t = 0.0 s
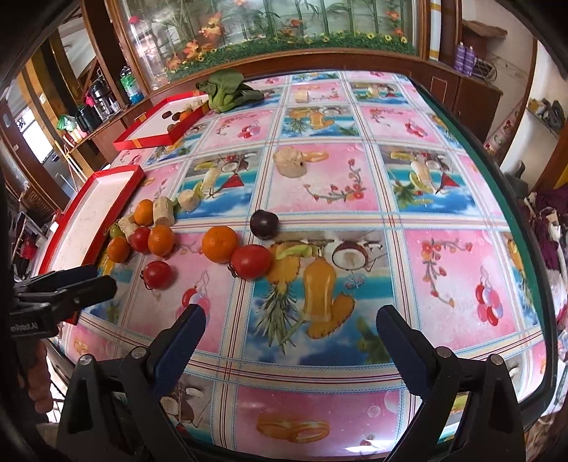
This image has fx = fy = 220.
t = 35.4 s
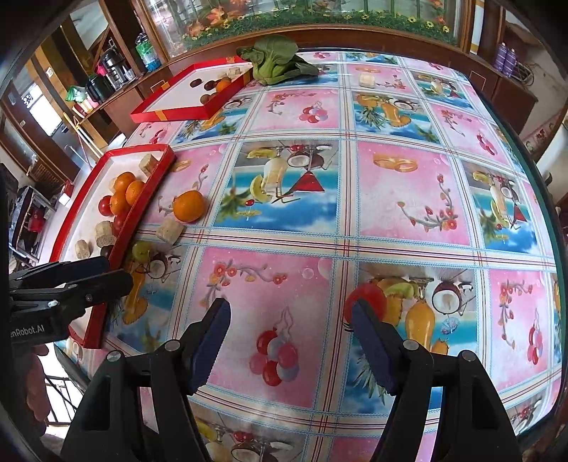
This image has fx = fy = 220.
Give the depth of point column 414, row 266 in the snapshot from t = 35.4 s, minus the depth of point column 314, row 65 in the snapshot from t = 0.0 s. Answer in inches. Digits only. -30.4
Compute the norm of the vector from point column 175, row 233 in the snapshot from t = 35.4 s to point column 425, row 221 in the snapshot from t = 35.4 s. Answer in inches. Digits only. 10.0
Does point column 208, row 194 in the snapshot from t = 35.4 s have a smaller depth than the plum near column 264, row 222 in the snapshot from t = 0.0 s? No
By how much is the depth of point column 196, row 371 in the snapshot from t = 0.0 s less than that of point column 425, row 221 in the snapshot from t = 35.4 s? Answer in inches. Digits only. 1.2
